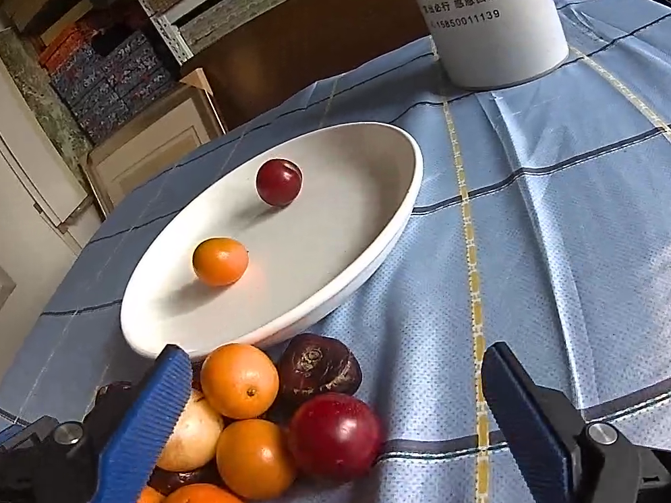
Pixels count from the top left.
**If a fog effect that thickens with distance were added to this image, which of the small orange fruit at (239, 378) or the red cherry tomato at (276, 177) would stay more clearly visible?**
the small orange fruit

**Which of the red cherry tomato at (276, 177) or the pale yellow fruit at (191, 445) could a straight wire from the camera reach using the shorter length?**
the pale yellow fruit

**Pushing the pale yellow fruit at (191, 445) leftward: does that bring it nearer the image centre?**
no

